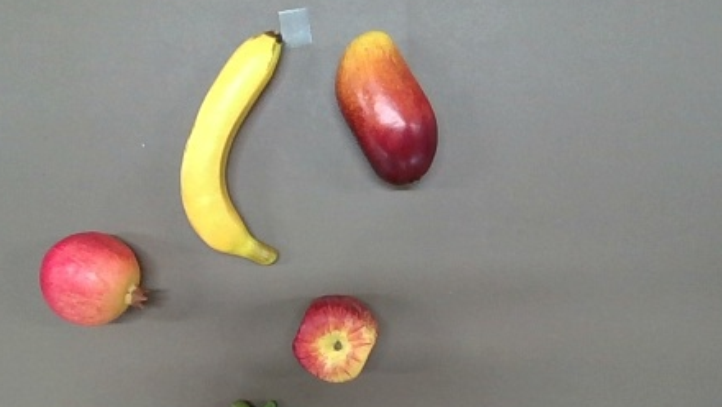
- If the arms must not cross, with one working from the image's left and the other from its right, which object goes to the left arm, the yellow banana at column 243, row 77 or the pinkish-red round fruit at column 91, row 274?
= the pinkish-red round fruit
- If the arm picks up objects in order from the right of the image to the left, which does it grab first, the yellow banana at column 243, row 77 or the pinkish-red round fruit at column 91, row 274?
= the yellow banana
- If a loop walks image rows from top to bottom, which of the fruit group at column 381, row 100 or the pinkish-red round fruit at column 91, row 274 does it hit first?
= the fruit group
